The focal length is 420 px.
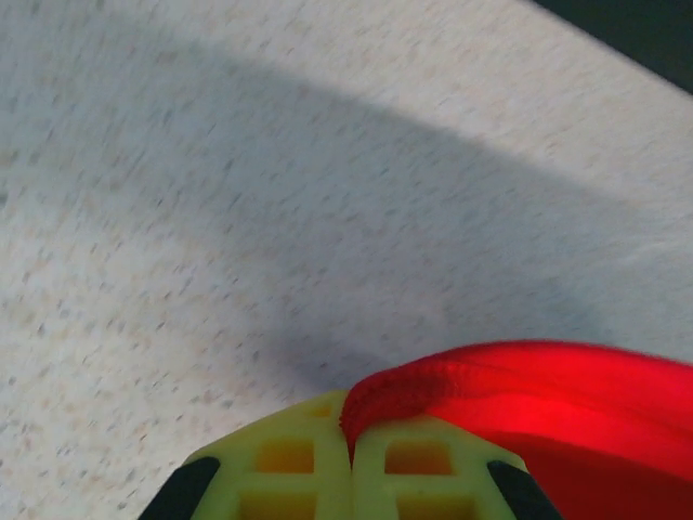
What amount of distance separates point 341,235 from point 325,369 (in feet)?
0.239

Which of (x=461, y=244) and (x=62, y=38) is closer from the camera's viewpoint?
(x=62, y=38)

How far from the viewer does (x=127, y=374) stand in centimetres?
18.1

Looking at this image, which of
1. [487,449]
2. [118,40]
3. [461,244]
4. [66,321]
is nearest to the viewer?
[487,449]

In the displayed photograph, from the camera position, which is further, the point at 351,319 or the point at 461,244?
the point at 461,244

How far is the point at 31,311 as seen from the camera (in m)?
0.171

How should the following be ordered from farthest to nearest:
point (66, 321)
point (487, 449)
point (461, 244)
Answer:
point (461, 244) > point (66, 321) > point (487, 449)

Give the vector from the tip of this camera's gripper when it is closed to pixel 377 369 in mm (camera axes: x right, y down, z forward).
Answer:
(16, 26, 138)

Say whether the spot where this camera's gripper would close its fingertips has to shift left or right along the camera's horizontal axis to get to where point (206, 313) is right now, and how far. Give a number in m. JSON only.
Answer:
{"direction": "left", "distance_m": 0.067}

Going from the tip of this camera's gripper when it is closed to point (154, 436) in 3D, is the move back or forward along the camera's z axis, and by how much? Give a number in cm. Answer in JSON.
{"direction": "forward", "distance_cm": 8.9}

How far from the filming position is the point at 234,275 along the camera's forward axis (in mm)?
207

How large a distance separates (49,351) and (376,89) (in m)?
0.219

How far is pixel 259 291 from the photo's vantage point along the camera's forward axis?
21.1 centimetres

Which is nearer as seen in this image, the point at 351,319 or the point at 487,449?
the point at 487,449

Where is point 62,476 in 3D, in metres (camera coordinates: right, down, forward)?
(-0.114, 0.087, 0.167)

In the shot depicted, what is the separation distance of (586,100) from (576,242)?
0.416ft

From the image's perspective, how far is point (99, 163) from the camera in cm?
18.9

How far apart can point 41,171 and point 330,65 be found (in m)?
0.160

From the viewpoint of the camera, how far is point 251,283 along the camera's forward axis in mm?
210

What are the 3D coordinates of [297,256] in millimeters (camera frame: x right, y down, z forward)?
(-26, -2, 222)

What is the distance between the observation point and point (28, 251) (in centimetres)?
17.3

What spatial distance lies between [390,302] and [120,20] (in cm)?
19.9

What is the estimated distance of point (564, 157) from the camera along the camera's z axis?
0.325 metres

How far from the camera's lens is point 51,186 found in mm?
180

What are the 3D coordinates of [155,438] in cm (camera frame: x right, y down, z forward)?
(-8.3, 7.8, 18.2)

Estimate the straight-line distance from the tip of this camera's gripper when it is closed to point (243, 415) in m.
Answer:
0.124

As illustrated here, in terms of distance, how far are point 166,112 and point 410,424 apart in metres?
0.193
